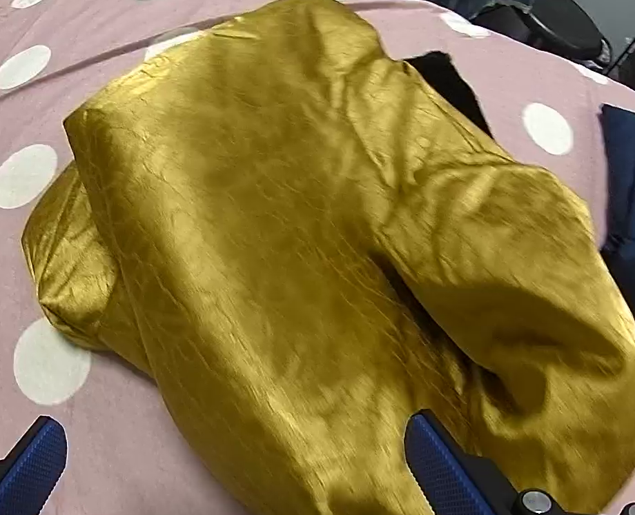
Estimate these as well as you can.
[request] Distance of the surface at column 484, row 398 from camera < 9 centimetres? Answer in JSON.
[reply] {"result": false}
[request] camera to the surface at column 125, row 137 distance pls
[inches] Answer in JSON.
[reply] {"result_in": 7.1}
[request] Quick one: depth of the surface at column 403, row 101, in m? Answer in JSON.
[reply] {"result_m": 0.274}
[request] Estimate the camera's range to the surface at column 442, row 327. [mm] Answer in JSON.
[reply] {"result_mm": 232}
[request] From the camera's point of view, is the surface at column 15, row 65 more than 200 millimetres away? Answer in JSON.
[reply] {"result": true}
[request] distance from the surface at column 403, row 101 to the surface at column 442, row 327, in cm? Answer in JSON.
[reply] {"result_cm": 15.1}
